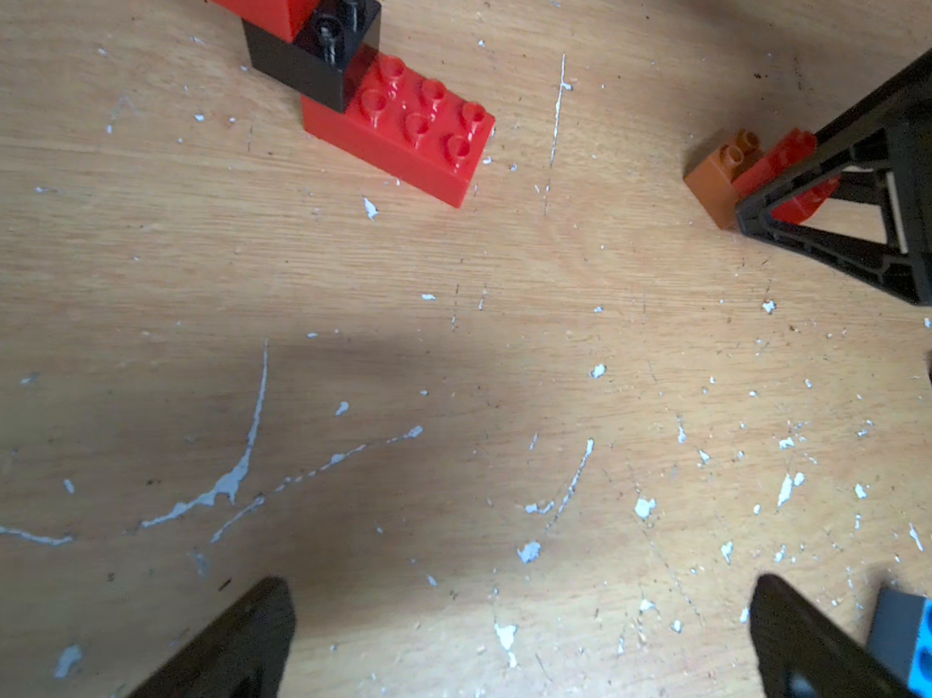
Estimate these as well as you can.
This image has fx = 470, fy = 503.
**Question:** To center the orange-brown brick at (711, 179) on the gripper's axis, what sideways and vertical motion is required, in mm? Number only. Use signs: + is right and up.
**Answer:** 95, 48

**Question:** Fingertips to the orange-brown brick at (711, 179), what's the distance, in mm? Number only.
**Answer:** 197

